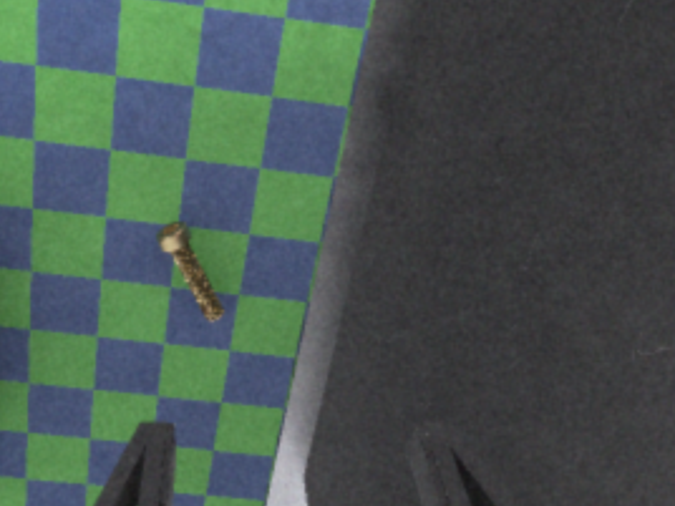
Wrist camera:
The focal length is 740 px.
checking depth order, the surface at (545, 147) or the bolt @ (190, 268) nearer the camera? the bolt @ (190, 268)
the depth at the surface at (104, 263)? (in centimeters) roughly 27.1cm
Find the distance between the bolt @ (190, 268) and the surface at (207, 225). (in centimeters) roughly 1.7cm
